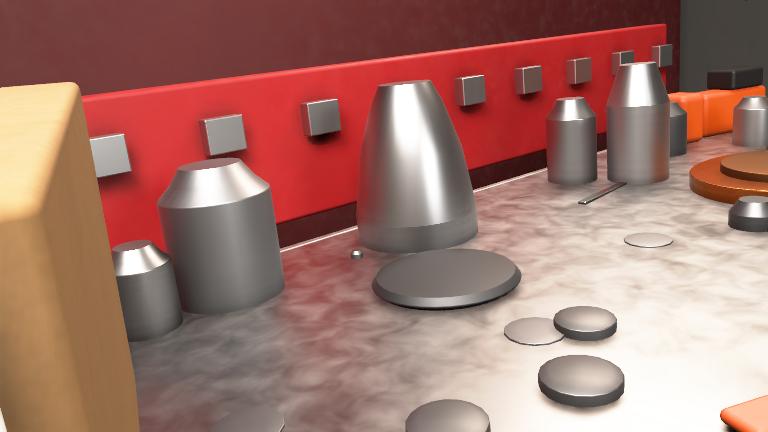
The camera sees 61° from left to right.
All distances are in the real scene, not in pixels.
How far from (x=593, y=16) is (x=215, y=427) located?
280.3 cm

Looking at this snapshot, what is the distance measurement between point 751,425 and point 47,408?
577mm

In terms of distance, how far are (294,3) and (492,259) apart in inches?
52.21

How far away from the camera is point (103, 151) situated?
3.741 ft

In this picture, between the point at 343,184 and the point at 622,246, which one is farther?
the point at 343,184

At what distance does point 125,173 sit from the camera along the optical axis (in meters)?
1.198

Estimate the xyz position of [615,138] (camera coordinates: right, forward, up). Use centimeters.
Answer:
(54.0, 152.3, 18.1)

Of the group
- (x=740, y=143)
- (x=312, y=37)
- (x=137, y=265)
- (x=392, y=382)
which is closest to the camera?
(x=392, y=382)

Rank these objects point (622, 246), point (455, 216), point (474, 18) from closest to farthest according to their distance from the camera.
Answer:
point (622, 246) < point (455, 216) < point (474, 18)

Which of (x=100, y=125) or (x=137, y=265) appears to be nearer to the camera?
(x=137, y=265)

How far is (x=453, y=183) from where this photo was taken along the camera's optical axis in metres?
1.202

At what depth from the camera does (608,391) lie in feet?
2.181

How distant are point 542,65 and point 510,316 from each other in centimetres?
116.1

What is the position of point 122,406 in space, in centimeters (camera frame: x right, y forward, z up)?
(-18.9, 47.3, -13.8)

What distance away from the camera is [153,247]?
0.955 m

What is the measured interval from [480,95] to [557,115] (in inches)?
8.70

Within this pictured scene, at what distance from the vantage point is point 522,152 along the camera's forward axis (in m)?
1.866

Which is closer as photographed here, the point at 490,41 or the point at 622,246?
the point at 622,246

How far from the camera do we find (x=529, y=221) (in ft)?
4.323

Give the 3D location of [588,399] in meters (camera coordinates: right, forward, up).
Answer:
(0.208, 0.662, -0.186)

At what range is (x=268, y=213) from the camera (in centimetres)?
103.9

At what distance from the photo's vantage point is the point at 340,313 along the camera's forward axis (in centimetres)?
96.4

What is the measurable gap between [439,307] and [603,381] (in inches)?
11.58
